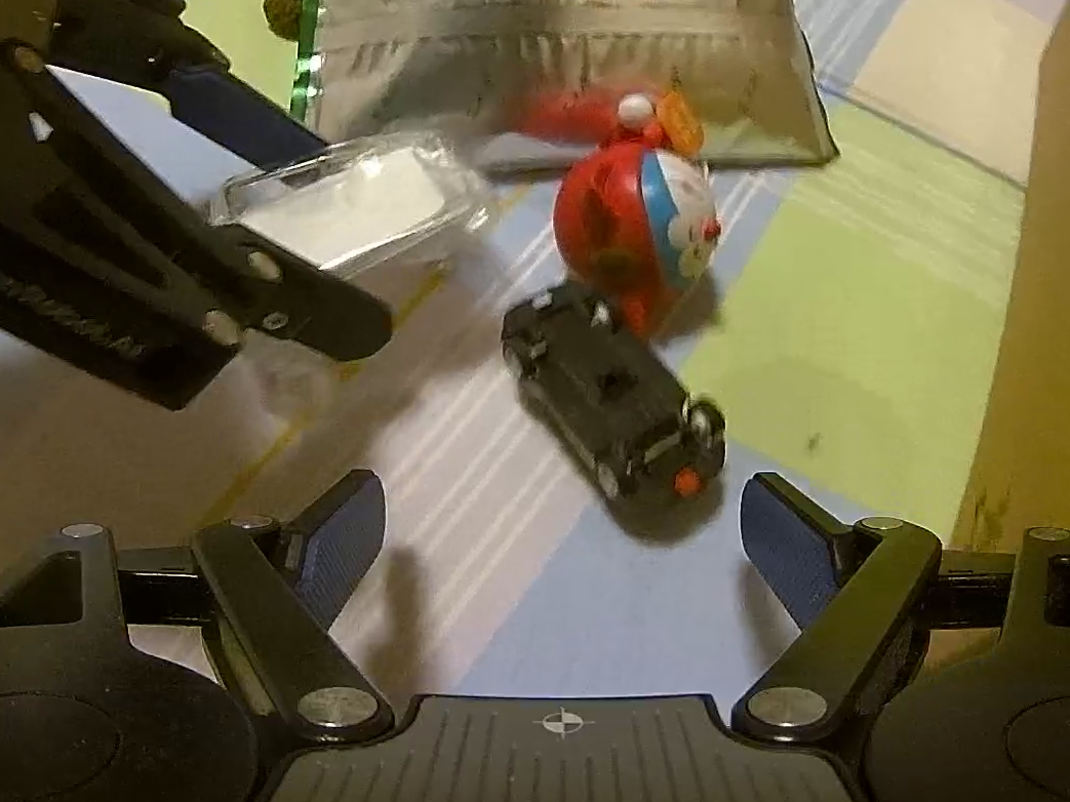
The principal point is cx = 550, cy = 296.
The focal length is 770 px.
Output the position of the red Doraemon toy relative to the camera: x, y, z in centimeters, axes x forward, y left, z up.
[19.6, -2.0, 1.7]

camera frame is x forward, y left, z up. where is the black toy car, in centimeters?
[18.5, -1.2, -2.5]

